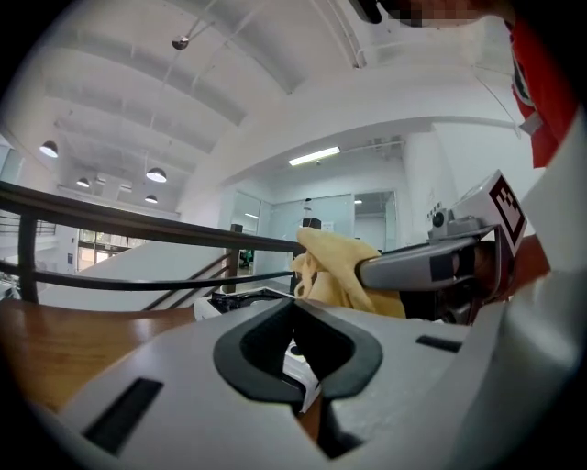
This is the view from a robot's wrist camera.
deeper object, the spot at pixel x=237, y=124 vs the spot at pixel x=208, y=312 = the spot at pixel x=237, y=124
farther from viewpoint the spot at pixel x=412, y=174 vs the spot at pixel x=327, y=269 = the spot at pixel x=412, y=174
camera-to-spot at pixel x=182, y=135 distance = 2.7 m
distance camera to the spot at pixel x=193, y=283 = 0.5 m
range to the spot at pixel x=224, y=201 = 3.2 m
